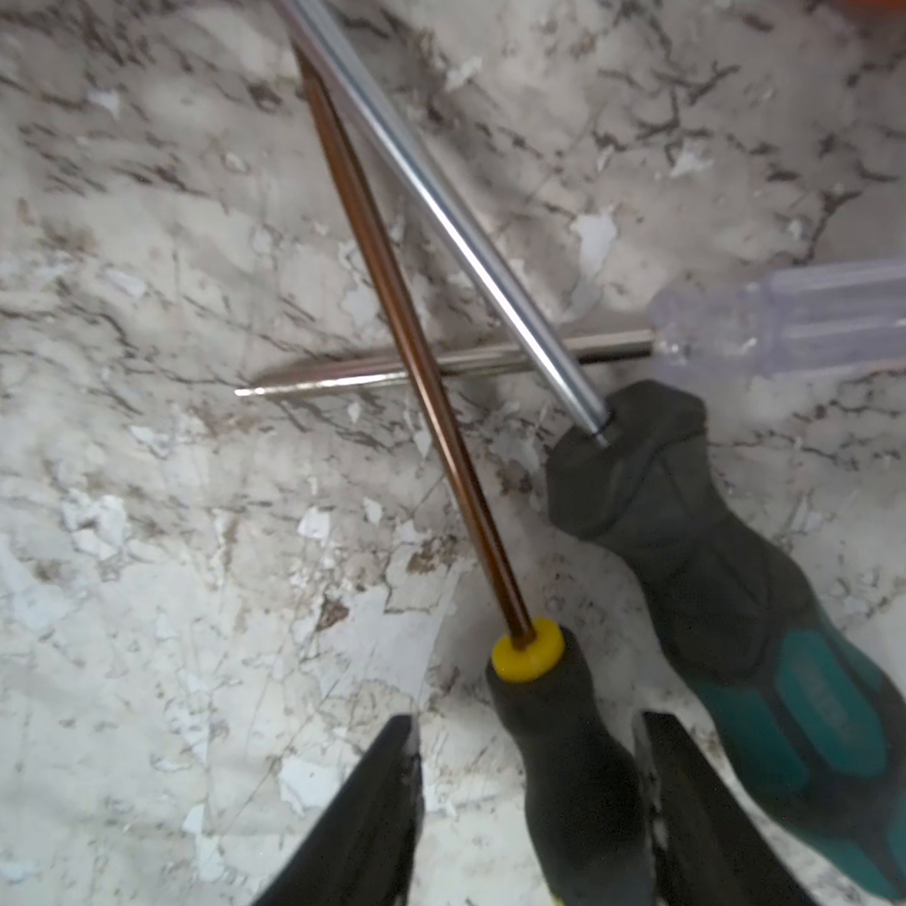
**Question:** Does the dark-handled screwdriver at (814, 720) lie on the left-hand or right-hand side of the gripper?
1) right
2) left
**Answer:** 1

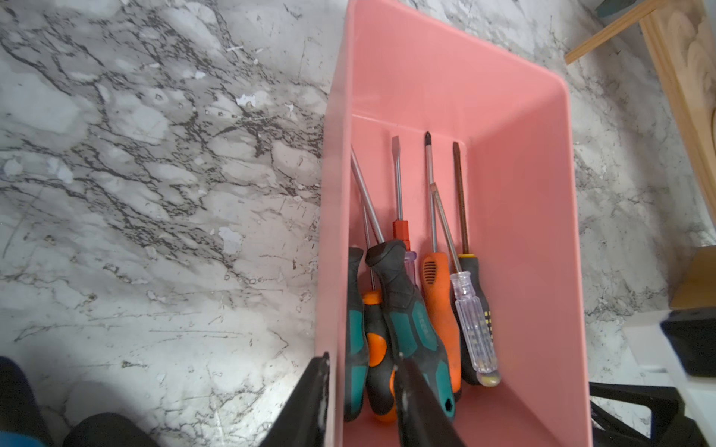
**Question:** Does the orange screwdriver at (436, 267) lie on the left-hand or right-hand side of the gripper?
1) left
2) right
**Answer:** 2

